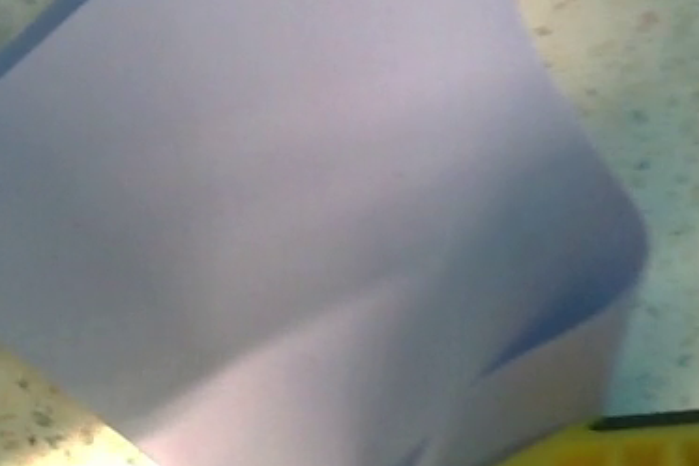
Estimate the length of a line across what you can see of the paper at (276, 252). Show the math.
True size ≈ 9.9 cm
Edge pixels: (103, 417), (519, 23)
Apparent size = √((519 − 103)² + (417 − 23)²) = 573 px
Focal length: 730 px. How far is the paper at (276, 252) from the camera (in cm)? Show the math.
Distance from the camera = focal length × true size ÷ apparent size = 730 × 9.9 ÷ 573 = 12.6 cm
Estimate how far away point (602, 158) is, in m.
0.150
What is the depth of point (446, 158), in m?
0.130
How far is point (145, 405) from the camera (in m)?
0.113
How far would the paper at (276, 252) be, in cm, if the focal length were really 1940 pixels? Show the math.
Distance from the camera = focal length × true size ÷ apparent size = 1940 × 9.9 ÷ 573 = 33.5 cm
